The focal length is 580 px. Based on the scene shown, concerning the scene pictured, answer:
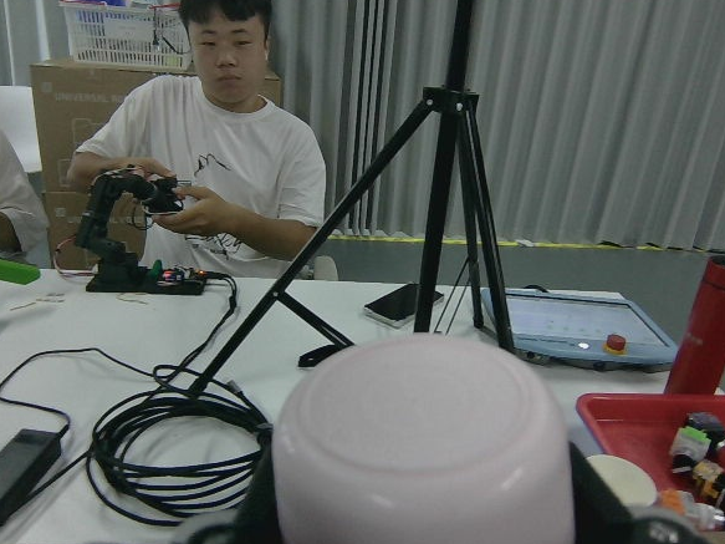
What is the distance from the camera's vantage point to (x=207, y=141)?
1392 millimetres

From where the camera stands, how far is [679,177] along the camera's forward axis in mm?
3519

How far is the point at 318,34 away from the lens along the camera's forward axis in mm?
3018

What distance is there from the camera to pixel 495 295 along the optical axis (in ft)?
1.88

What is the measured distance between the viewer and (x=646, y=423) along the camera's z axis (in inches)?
30.45

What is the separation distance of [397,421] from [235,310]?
92.0 centimetres

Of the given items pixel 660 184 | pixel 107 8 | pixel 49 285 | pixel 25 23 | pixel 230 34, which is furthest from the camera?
pixel 660 184

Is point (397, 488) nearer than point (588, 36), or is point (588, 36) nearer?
point (397, 488)

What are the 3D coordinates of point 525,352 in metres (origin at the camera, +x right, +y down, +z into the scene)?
(0.252, 0.125, 0.890)

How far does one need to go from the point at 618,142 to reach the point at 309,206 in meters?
2.62

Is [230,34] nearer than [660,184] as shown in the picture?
Yes

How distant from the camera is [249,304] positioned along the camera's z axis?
3.369 feet

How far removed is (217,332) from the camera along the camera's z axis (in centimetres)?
92.8

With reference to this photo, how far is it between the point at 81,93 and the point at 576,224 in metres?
2.80

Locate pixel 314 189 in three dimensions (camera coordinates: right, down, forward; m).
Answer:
(-0.125, -0.211, 1.488)

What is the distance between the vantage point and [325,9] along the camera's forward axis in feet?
9.75

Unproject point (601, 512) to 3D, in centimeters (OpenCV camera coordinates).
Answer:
(5.2, 5.2, 12.5)

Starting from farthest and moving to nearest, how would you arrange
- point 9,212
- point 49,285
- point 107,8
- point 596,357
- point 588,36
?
point 588,36 → point 107,8 → point 9,212 → point 49,285 → point 596,357

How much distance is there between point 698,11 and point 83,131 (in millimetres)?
3218

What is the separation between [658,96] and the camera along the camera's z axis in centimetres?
331.1

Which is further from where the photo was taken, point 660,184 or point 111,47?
point 660,184

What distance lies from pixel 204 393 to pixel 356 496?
0.70m
